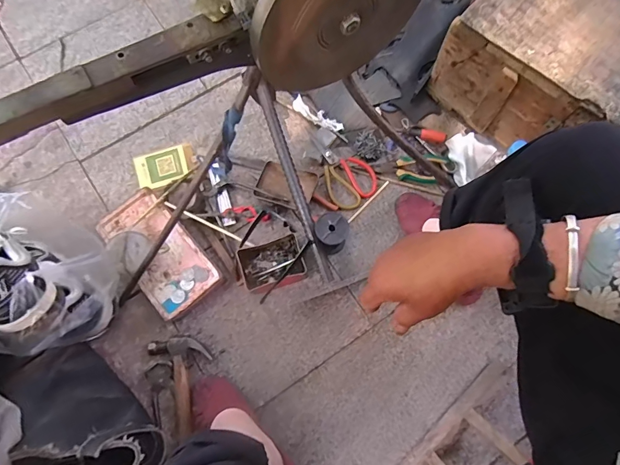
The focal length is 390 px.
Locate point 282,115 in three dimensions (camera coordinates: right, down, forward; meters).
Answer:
(-0.056, -0.244, 0.813)

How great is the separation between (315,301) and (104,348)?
38.6cm

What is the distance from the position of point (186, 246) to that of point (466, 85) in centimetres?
59.4

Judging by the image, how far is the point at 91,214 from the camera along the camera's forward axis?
0.774m

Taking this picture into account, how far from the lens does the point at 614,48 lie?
0.563 m

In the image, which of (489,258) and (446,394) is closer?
(489,258)

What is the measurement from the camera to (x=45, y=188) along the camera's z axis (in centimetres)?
78.1

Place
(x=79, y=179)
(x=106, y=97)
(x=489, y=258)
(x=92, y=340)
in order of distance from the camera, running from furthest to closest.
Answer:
(x=79, y=179), (x=92, y=340), (x=106, y=97), (x=489, y=258)

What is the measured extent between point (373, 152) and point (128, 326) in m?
0.565

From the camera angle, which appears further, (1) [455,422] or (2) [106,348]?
(2) [106,348]

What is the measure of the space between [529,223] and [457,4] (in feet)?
2.367

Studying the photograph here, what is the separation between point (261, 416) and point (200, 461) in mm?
275

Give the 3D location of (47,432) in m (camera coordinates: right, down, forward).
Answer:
(-0.325, 0.249, 0.500)

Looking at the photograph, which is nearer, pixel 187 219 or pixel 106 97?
pixel 106 97

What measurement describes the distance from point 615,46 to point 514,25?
0.504ft

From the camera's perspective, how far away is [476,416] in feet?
2.044

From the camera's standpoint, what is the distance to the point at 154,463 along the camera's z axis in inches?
21.53

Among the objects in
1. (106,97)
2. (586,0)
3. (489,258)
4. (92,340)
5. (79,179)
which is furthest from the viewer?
(79,179)

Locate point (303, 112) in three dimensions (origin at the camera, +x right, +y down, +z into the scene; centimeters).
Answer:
(-1.3, -24.6, 79.7)

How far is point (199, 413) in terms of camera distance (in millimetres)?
657

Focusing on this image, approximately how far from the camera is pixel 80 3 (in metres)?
0.889

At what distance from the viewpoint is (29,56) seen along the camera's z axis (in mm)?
859

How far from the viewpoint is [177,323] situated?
0.721 m
